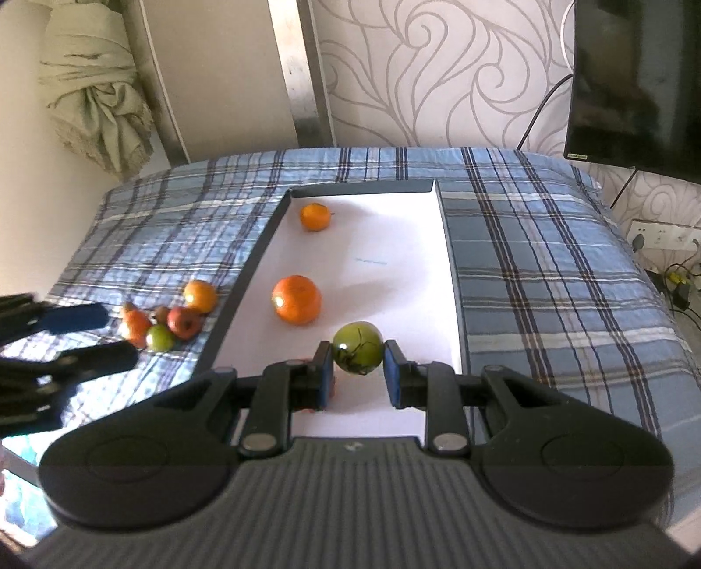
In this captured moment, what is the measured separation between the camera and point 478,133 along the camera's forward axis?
1.894ft

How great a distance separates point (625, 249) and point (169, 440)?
457 mm

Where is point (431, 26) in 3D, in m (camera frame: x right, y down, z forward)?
(0.136, -0.432, 0.450)

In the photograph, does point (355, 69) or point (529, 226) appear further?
point (355, 69)

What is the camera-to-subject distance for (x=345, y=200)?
0.376 meters

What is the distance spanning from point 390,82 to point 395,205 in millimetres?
331

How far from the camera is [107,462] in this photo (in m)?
0.039

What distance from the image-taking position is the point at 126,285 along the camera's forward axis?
13.91 inches

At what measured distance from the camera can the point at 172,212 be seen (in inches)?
18.88

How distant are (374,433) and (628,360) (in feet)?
0.691

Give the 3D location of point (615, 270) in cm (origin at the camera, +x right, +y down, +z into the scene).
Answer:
(27.6, 0.1, 26.4)

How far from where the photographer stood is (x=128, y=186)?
557 millimetres

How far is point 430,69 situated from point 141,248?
0.580 metres

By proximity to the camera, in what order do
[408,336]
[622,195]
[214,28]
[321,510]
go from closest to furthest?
[321,510]
[408,336]
[214,28]
[622,195]

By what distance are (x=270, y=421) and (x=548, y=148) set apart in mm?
706

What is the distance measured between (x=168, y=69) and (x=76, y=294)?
48.6 centimetres

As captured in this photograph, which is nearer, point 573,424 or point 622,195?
point 573,424

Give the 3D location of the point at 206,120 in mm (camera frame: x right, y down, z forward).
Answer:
(-317, -317, 591)

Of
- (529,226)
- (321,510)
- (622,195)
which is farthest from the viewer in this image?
(622,195)

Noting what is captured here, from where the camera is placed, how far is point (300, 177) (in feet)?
1.573

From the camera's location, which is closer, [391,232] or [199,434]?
[199,434]

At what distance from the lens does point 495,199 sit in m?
0.378

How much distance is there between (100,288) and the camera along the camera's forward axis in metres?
0.358
